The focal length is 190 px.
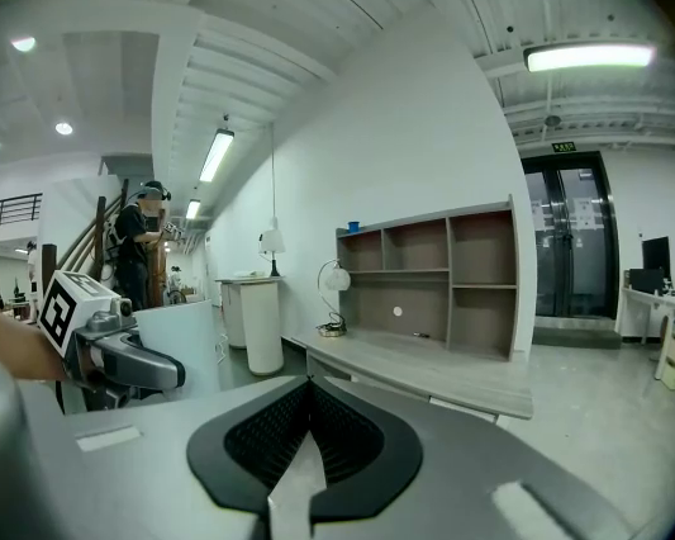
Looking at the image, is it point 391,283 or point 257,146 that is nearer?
point 391,283

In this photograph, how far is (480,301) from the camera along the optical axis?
750 mm

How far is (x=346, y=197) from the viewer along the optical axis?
1266mm

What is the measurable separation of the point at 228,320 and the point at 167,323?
196.0cm

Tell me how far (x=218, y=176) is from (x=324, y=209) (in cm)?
263.2

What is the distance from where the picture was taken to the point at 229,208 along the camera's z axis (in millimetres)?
2898

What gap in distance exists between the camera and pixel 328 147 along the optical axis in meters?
1.345

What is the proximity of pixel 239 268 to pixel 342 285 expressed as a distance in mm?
2246

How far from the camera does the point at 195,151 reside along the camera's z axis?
2.008 m

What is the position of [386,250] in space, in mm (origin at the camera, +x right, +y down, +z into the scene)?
(249, -100, 964)

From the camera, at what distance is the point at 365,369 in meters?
0.650

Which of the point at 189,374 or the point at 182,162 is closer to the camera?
the point at 189,374

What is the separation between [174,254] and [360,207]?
4.152 meters

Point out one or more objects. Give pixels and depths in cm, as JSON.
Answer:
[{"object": "shelf", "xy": [440, 276], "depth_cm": 87.0}]

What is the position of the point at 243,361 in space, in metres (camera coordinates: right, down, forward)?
(-0.840, 0.832, 1.488)

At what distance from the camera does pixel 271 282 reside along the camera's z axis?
4.575 feet

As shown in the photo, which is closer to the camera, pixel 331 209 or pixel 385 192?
pixel 385 192

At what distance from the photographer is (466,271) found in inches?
31.16
